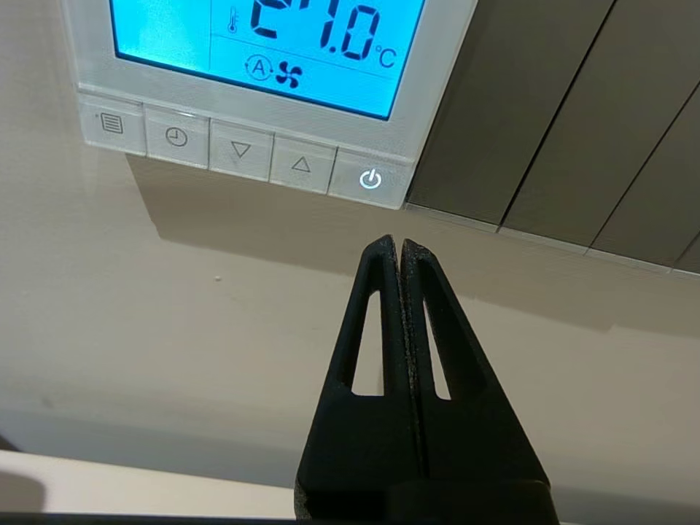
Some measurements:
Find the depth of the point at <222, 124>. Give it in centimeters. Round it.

12cm

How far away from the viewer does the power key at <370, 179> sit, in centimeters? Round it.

13cm

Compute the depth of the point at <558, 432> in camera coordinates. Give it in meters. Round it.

0.24m

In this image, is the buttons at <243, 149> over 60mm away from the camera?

yep

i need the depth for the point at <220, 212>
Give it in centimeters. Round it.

16cm

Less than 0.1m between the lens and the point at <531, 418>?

nope

